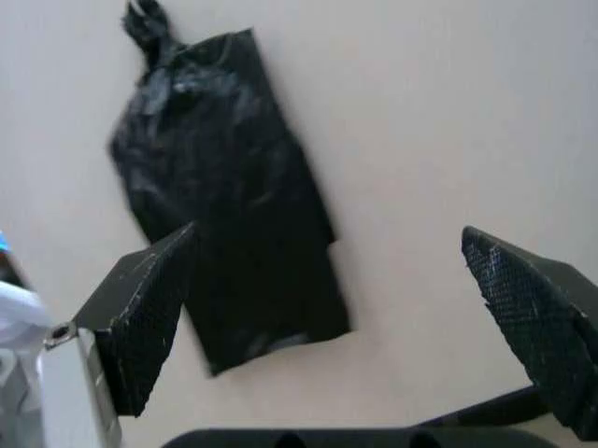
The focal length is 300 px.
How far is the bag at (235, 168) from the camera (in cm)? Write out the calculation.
Real size: about 32.2 cm
Endpoints: (132, 211), (299, 142)
Size in the image = sqrt((299 - 132)^2 + (211 - 142)^2) = 181 px
Distance from the camera = focal length * real size / size in the image = 300 * 32.2 / 181 = 53.4 cm
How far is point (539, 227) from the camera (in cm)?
47.5
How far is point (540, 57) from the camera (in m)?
0.421
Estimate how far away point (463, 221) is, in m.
0.492
